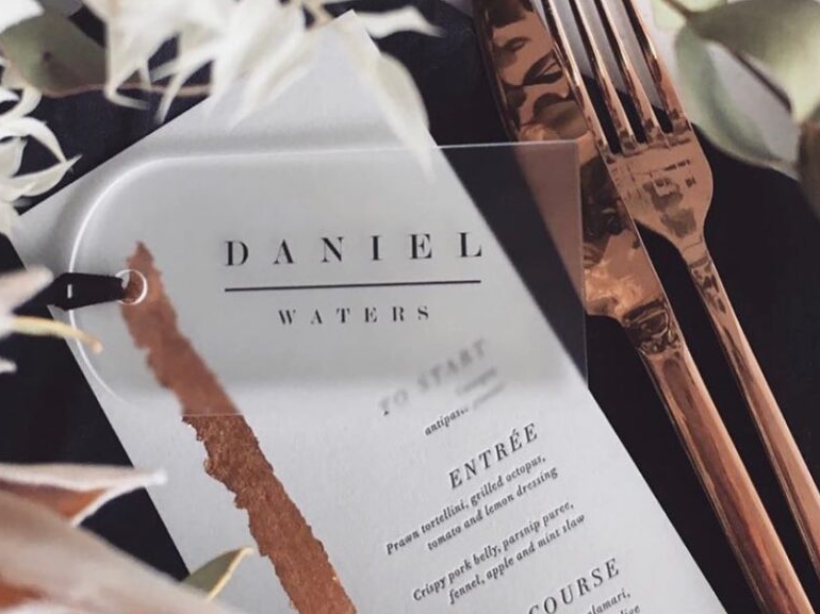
Q: If you measured straight from the copper cutlery at column 670, row 361 to the translucent vellum tag at column 327, row 275 with a ruler, what would you get in centimeters? No need to be exact. Don't use digits.
A: Eight centimetres.
Q: If you measured straight from point column 591, row 349 to the white menu card at column 436, row 515 with a ruler, what would you get in centimeters? No need to be exact. Don't use digits.
A: Five centimetres.
Q: If you measured straight from point column 472, row 70 to point column 683, row 200 with a ruler, what would you get in centimeters? No need to be exact. Don't use digits.
A: Six centimetres.
Q: Would you say the translucent vellum tag at column 327, row 275 lies more than 47 centimetres from where the camera is? Return a boolean.
A: False
Q: Depth of the white menu card at column 436, row 515 from the viewer in centimeters? No need to be exact. Don't use digits.
A: Thirty-seven centimetres.
Q: What's the depth to the copper cutlery at column 670, row 361 in centimeters? No need to be exact. Don't use digits.
A: Thirty-six centimetres.
Q: How far back from the lens is point column 591, row 349 in centimeters? No need to be exact. Don't use digits.
A: Thirty-seven centimetres.
Q: Estimate depth: point column 472, row 70. (Unit: centimeters) No need to be exact. Don't use digits.
A: Thirty-seven centimetres.
